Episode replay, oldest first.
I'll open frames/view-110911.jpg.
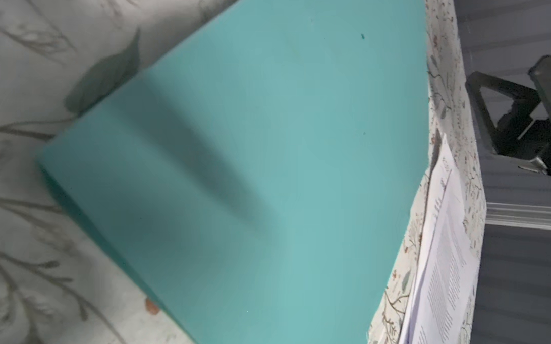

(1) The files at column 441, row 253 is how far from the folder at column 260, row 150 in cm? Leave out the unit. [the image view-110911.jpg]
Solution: 40.7
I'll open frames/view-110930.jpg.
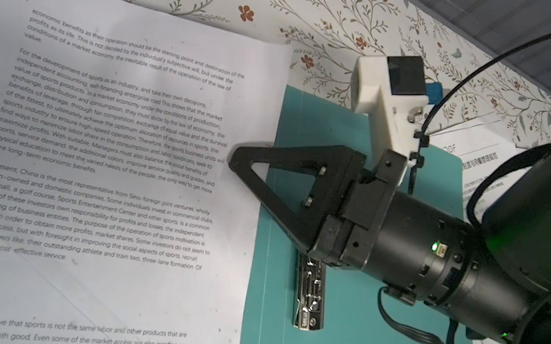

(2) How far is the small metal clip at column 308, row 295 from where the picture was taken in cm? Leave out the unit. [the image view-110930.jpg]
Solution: 27.2
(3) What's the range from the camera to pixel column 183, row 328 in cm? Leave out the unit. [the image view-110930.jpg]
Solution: 22.5
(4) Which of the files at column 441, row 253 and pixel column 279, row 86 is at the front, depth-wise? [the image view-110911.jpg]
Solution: pixel column 279, row 86
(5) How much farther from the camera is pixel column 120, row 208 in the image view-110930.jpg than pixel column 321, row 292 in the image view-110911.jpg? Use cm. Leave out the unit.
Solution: 4.1
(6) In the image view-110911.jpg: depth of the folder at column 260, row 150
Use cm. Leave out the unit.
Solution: 13.9
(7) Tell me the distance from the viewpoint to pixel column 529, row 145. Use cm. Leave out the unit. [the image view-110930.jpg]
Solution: 53.8
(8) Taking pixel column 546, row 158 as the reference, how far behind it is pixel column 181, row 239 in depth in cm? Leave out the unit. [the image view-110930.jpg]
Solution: 8.1
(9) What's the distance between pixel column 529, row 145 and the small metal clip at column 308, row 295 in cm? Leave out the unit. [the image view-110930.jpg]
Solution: 47.5
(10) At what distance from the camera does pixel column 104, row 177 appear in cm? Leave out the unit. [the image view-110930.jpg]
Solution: 22.9
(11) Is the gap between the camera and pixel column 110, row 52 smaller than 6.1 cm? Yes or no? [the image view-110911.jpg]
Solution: no
